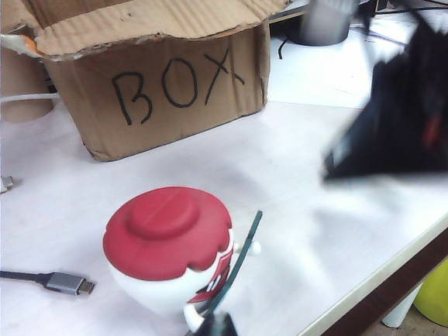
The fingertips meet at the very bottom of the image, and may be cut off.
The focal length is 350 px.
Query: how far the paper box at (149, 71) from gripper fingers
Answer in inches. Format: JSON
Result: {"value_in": 10.2}
